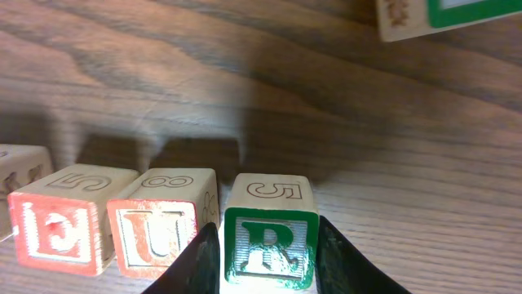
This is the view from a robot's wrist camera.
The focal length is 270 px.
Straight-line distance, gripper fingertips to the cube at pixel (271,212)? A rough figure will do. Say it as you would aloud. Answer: Two centimetres
